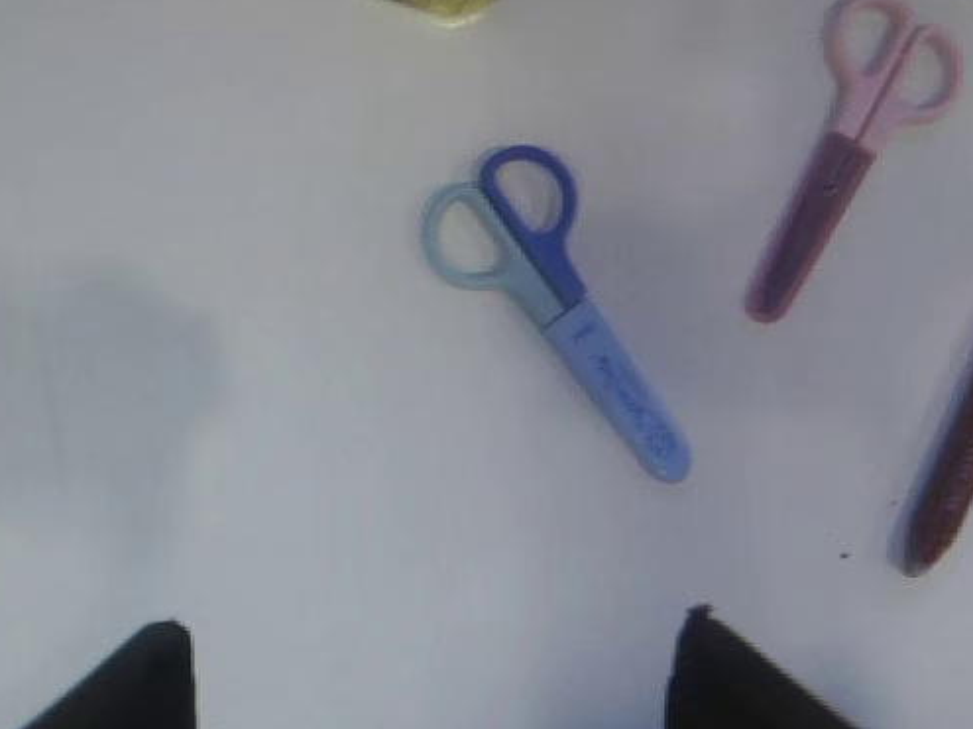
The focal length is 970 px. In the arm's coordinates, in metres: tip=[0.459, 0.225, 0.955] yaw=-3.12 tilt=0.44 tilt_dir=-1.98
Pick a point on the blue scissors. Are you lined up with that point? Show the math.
Blue scissors: at (535, 268)
Going straight down, the gripper lands at: (309, 550)
Error right in the image ≈ 0.072 m
Error up in the image ≈ 0.091 m
Image right, in the arm's axes = (cos(yaw), sin(yaw)) = (cos(-3.12), sin(-3.12)) = (-1.000, -0.022)
Image up, in the arm's axes = (-sin(yaw), cos(yaw)) = (0.022, -1.000)
Move = error right × image right + error up × image up = 0.072 × (-1.000, -0.022) + 0.091 × (0.022, -1.000) = (-0.070, -0.093) m
New position = tip + move = (0.459, 0.225) + (-0.070, -0.093) = (0.389, 0.132) m
Distance to move = √((-0.070)² + (-0.093)²) = 0.116 m
Lined up (within 0.02 m)? 0.116 ≥ 0.02, so no
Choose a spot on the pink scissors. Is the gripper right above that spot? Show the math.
Pink scissors: at (875, 109)
Going straight down, the gripper lands at: (309, 550)
Error right in the image ≈ 0.192 m
Error up in the image ≈ 0.151 m
Image right, in the arm's axes = (cos(yaw), sin(yaw)) = (cos(-3.12), sin(-3.12)) = (-1.000, -0.022)
Image up, in the arm's axes = (-sin(yaw), cos(yaw)) = (0.022, -1.000)
Move = error right × image right + error up × image up = 0.192 × (-1.000, -0.022) + 0.151 × (0.022, -1.000) = (-0.189, -0.155) m
New position = tip + move = (0.459, 0.225) + (-0.189, -0.155) = (0.270, 0.070) m
Distance to move = √((-0.189)² + (-0.155)²) = 0.244 m
Lined up (within 0.02 m)? 0.244 ≥ 0.02, so no
